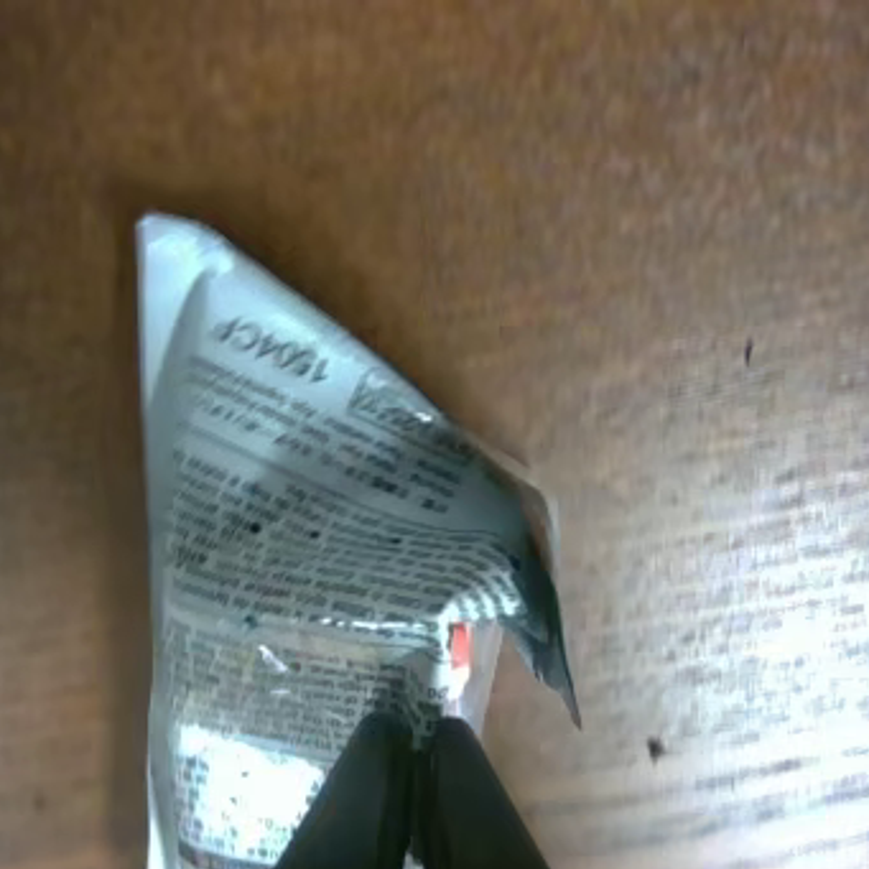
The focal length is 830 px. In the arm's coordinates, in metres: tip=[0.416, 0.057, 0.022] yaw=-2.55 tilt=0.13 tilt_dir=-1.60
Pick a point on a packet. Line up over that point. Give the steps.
Packet: at (352, 536)
Spot straight below the gripper: (398, 662)
Error right in the picture ≈ -0.006 m
Error up in the picture ≈ 0.017 m
Picture right, in the arm's axes = (cos(yaw), sin(yaw)) = (cos(-2.55), sin(-2.55)) = (-0.830, -0.558)
Picture up, in the arm's axes = (-sin(yaw), cos(yaw)) = (0.558, -0.830)
Move = error right · picture right + error up · picture up = -0.006 · (-0.830, -0.558) + 0.017 · (0.558, -0.830) = (0.014, -0.011) m
Goal = tip + move = (0.416, 0.057) + (0.014, -0.011) = (0.430, 0.046) m
Distance to move = √(0.014² + (-0.011)²) = 0.018 m
Already lined up (within 0.02 m)? 0.018 < 0.02, so yes
